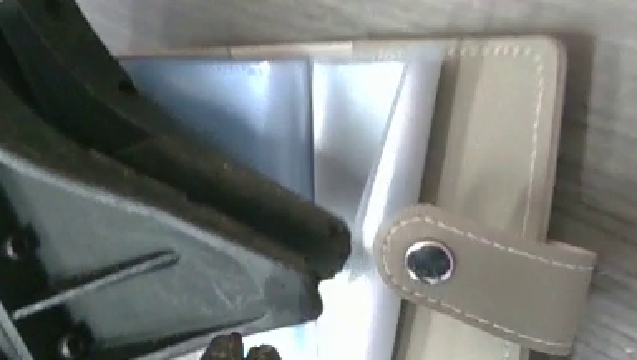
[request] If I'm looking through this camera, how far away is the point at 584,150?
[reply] 16.0 cm
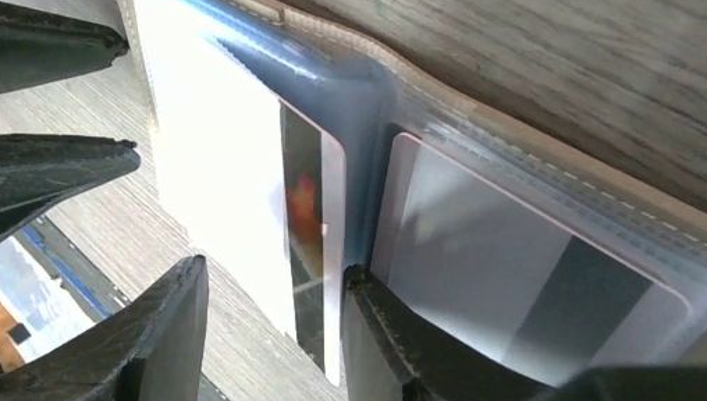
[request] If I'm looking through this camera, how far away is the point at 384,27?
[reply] 11.2 cm
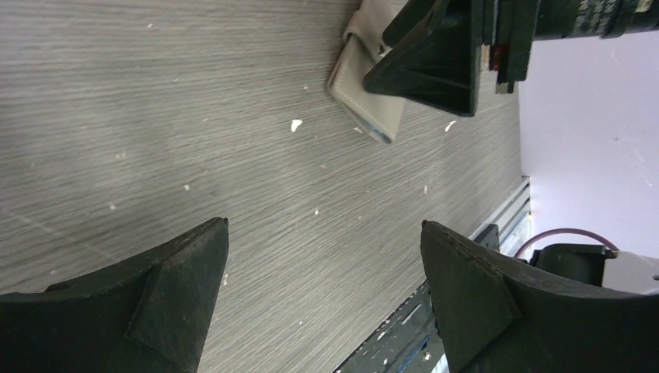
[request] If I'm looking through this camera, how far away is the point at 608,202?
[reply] 56.8 cm
